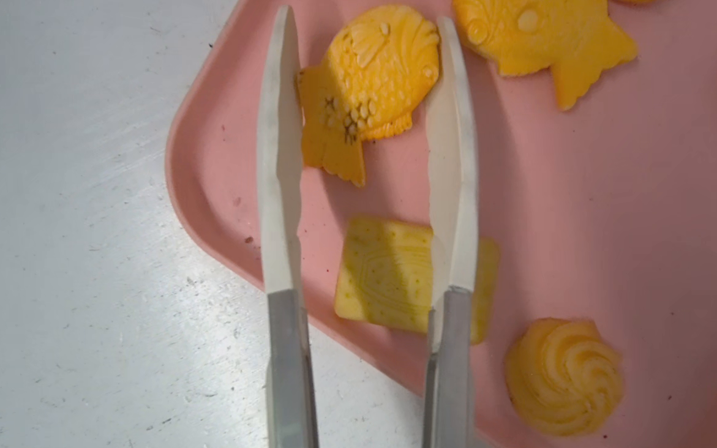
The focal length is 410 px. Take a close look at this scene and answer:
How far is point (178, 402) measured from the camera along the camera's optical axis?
15.5cm

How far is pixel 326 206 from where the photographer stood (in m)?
0.16

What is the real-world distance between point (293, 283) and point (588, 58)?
0.13 metres

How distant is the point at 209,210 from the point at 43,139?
7.2 cm

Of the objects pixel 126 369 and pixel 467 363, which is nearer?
pixel 467 363

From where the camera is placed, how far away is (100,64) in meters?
0.16

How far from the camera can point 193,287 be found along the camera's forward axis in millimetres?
158

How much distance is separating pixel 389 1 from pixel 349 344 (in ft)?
0.39

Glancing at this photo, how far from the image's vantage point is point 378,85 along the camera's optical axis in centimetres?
14.1

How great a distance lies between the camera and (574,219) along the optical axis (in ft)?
0.51

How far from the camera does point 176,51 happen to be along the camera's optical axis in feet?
0.53

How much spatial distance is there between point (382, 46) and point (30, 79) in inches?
5.43

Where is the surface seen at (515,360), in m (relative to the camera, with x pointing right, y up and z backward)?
(0.056, -0.046, -0.146)

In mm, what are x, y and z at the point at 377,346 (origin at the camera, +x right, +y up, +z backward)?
(7, -43, -149)

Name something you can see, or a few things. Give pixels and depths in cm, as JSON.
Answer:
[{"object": "fish cookie", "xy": [367, 81], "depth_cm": 14.1}, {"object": "pink tray", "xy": [623, 262], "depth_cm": 15.4}]

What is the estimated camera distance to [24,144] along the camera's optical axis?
161 mm

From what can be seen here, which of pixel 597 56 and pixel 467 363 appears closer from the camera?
pixel 467 363
